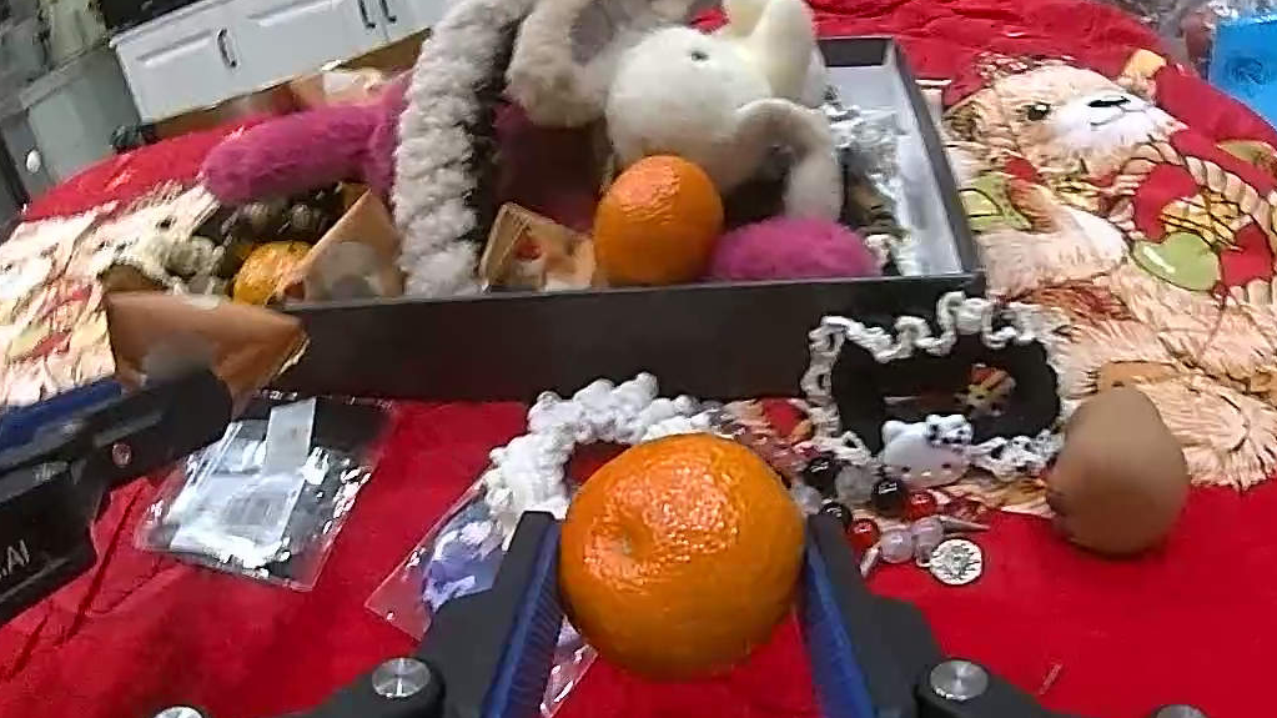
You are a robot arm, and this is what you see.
- Setting something down next to the white scrunchie but not between the white scrunchie and the brown ball, which side of the white scrunchie should it go, right or left?
= left
- Would pushing the brown ball away from the mandarin @ <680, 553> send it rightward in this image?
= yes
- Suppose both were swapped for identical balls at the same spots. Which ball would appear tinier, the mandarin @ <680, 553> or the brown ball?
= the brown ball
- Suppose a depth sensor's output is colored so far things are bright and near things are dark. Which of the white scrunchie or the mandarin @ <680, 553> shows up darker?
= the mandarin
